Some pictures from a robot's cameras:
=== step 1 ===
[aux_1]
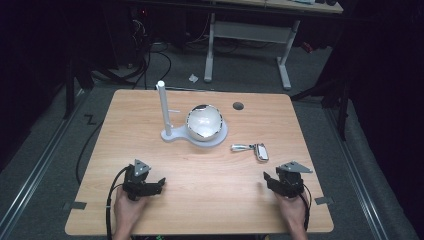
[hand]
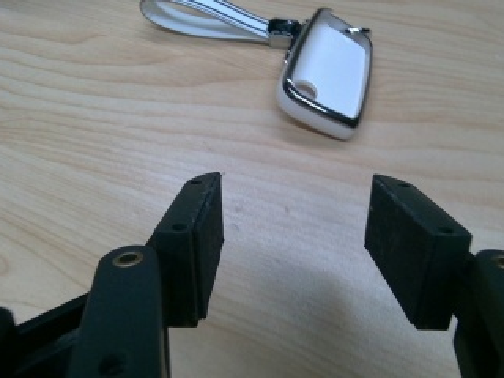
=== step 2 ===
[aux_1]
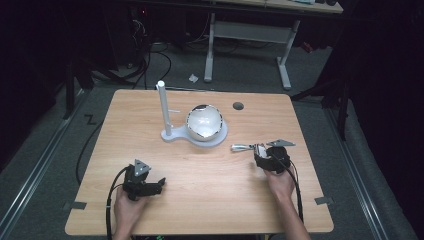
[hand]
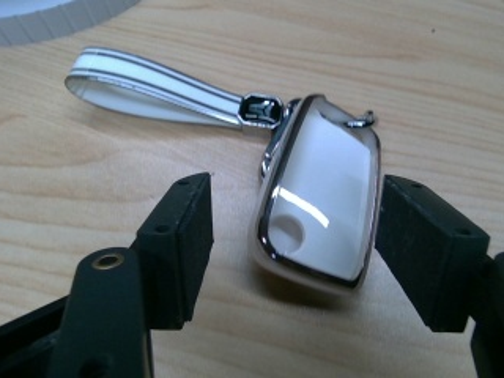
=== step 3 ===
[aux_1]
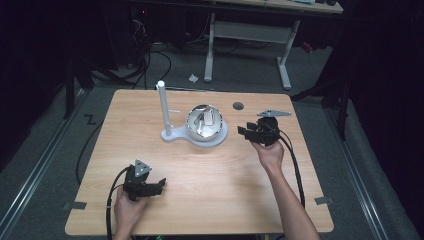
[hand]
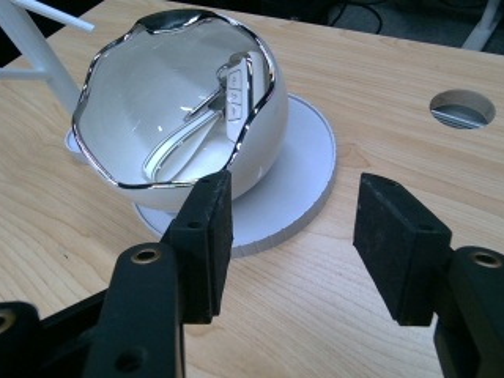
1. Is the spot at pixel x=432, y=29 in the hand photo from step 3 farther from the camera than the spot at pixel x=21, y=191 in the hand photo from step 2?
yep
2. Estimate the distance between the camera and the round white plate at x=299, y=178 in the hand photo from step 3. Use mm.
approximately 249 millimeters
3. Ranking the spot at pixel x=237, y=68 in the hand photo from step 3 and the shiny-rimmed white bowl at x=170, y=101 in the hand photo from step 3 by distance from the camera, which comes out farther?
the shiny-rimmed white bowl at x=170, y=101 in the hand photo from step 3
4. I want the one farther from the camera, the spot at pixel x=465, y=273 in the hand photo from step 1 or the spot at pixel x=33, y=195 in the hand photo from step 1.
the spot at pixel x=33, y=195 in the hand photo from step 1
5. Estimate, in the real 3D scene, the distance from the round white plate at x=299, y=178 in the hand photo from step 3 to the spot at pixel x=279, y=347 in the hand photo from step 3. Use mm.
approximately 114 millimeters
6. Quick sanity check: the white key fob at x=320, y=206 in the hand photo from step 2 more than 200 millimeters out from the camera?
nope
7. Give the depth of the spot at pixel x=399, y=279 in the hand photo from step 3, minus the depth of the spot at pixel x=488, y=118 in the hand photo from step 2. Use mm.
-71 millimeters
